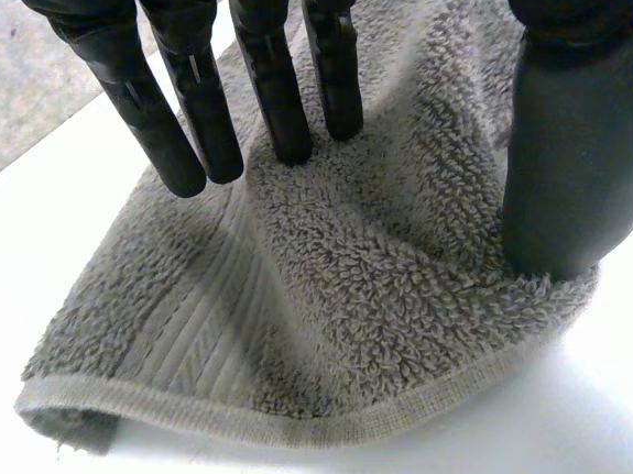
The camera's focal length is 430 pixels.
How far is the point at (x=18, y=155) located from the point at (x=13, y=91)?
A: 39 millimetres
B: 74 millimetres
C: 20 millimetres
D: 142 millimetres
B

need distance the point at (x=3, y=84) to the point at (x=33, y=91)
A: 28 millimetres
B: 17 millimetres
A

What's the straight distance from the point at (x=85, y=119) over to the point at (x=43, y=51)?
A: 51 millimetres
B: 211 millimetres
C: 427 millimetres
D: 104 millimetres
D

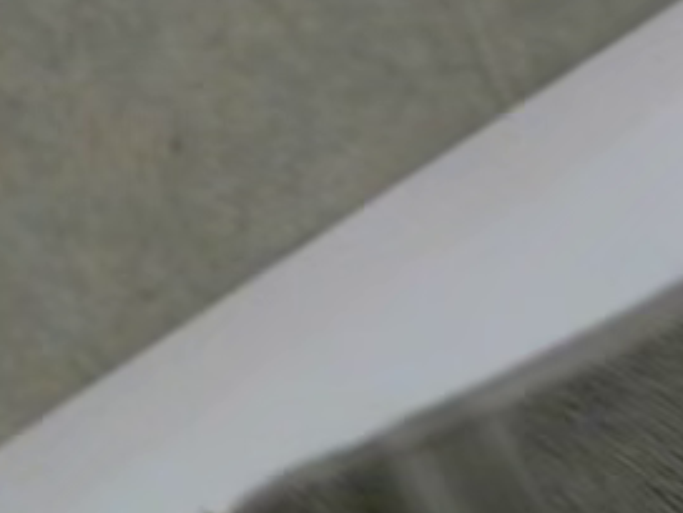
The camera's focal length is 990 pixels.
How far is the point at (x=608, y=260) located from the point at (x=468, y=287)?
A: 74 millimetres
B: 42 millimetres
A

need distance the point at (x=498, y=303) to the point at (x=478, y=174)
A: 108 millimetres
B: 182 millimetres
B

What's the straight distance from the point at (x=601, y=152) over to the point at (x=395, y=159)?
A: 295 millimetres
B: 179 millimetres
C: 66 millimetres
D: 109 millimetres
B

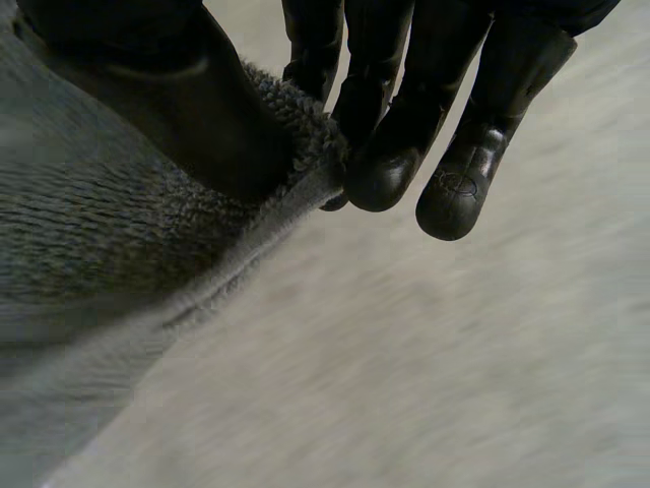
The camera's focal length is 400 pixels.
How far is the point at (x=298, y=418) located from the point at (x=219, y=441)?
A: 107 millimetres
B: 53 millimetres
A

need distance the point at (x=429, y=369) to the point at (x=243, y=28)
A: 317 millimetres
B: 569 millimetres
B

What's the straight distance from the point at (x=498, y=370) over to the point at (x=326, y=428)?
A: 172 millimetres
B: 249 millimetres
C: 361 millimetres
B

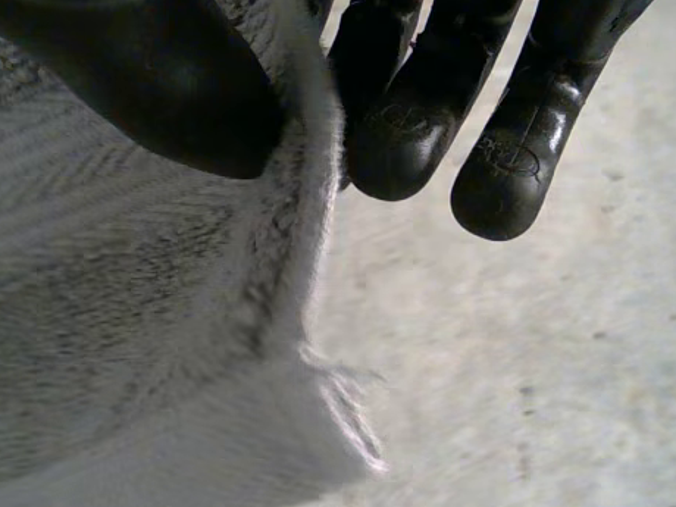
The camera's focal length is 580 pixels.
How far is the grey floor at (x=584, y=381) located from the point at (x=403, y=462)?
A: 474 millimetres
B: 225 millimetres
B

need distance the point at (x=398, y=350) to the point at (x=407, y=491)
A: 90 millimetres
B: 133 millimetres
B

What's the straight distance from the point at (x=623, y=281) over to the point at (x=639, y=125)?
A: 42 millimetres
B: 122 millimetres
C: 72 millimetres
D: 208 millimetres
D

